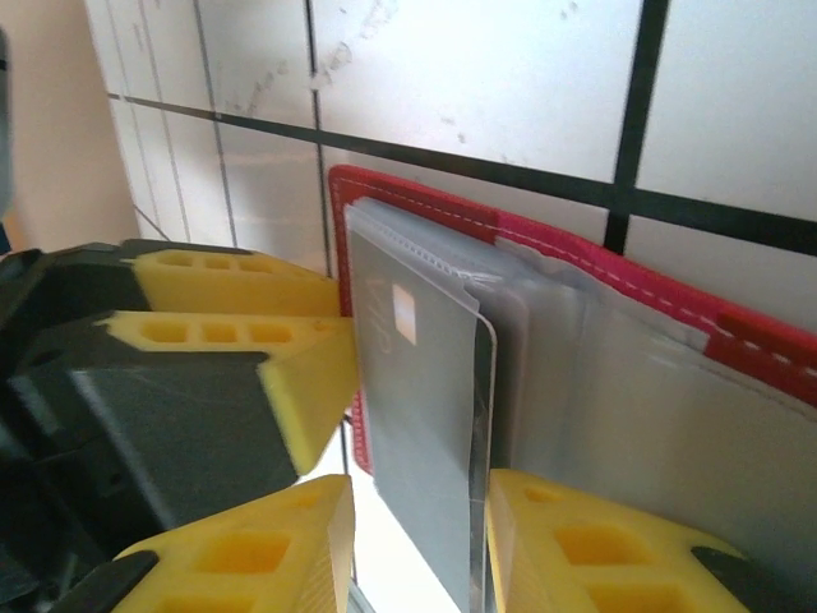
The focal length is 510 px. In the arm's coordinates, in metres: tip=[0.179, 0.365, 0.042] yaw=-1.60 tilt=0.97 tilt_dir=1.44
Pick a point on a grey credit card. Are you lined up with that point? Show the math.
Grey credit card: at (415, 410)
Going straight down, the gripper lands at: (473, 470)
Gap right in the picture ≈ -0.020 m
Gap up in the picture ≈ 0.003 m
Picture right, in the arm's axes = (cos(yaw), sin(yaw)) = (cos(-1.60), sin(-1.60)) = (-0.029, -1.000)
Picture up, in the arm's axes = (-sin(yaw), cos(yaw)) = (1.000, -0.029)
Move = gap right · picture right + gap up · picture up = -0.020 · (-0.029, -1.000) + 0.003 · (1.000, -0.029) = (0.004, 0.020) m
Target = tip + move = (0.179, 0.365) + (0.004, 0.020) = (0.183, 0.385) m
Distance to move = √(0.004² + 0.020²) = 0.02040 m
Lined up (within 0.02 m)? 0.02040 ≥ 0.02, so no
